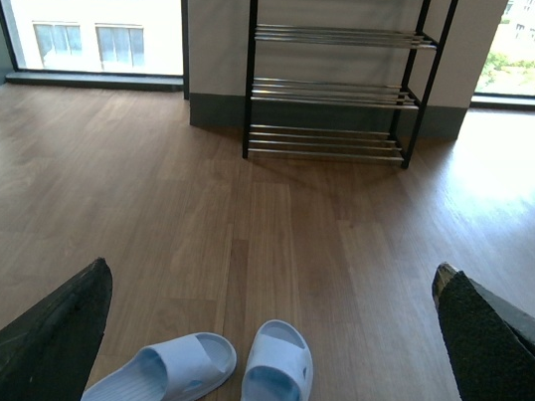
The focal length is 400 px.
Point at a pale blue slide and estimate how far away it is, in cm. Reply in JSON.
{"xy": [278, 373], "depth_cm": 61.3}
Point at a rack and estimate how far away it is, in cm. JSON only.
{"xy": [405, 100], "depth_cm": 128.3}
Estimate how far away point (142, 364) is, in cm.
62.7
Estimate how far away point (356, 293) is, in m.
0.77
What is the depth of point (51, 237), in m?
0.90
